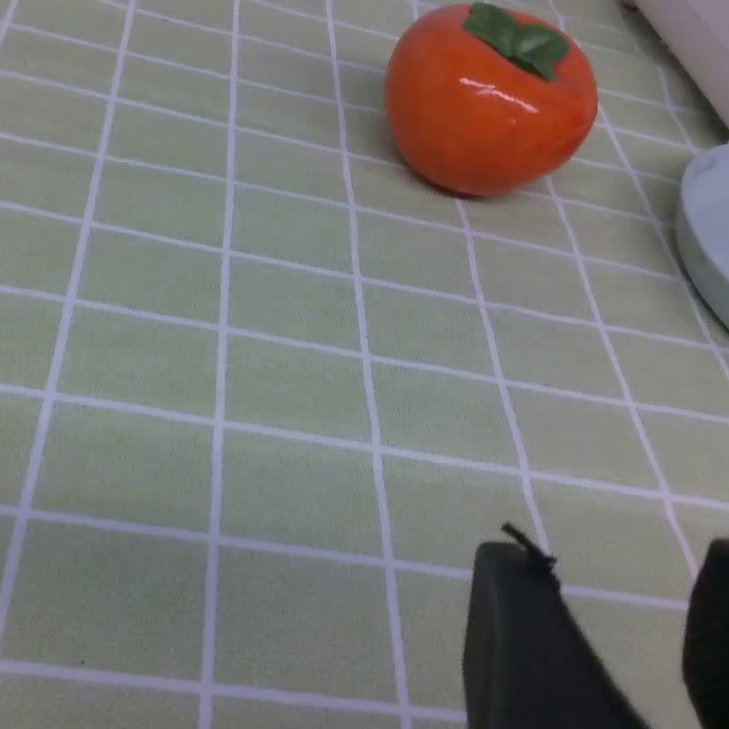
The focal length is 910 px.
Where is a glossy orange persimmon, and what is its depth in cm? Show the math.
Pixel: (490, 102)
Endpoints: (386, 74), (589, 132)
Size in pixels = sqrt((589 - 386)**2 + (132 - 74)**2) = 211 px
Physical size ~ 8.1 cm
Distance from the camera = focal length * physical size / size in pixels = 910 * 8.1 / 211 = 34.9 cm
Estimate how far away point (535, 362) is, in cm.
30.8
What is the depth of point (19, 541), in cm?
21.1
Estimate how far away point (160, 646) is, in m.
0.202
